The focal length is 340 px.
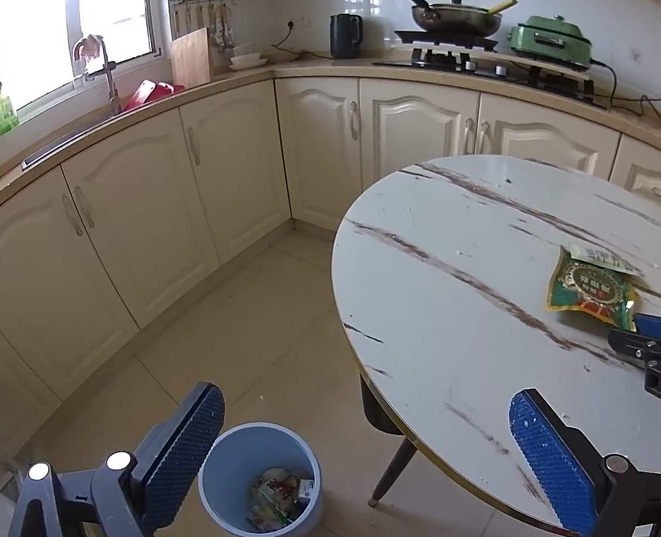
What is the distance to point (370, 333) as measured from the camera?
27.7 centimetres

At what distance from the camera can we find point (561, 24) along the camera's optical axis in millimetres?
664

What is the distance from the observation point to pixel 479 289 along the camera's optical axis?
30.4 centimetres

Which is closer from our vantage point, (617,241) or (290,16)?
(617,241)

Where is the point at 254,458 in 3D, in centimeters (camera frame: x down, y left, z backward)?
(43.7, 18.7, -72.8)

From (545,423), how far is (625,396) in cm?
21.6

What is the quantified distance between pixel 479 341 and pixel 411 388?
71mm

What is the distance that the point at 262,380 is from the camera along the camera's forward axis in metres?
1.068

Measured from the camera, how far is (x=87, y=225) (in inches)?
35.27

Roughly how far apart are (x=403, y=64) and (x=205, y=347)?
1.242 metres

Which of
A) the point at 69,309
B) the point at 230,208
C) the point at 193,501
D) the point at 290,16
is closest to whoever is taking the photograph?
the point at 193,501

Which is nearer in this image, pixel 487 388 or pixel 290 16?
pixel 487 388

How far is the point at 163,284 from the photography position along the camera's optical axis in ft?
4.043

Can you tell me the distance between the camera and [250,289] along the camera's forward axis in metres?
1.416

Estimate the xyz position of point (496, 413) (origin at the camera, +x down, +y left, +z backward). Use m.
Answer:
(0.098, -0.112, -0.207)

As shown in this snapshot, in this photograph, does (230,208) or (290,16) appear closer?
(230,208)

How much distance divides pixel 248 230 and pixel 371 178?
1.871ft

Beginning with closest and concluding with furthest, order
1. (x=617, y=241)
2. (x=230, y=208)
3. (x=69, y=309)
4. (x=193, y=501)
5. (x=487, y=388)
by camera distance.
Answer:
(x=487, y=388), (x=617, y=241), (x=193, y=501), (x=69, y=309), (x=230, y=208)

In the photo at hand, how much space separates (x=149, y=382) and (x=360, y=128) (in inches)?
45.74

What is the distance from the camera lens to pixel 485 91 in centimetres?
83.9

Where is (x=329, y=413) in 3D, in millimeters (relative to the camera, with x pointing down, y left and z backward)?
(409, 7, -950)

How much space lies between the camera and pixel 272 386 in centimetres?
104.7

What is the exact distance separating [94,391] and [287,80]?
139.6cm
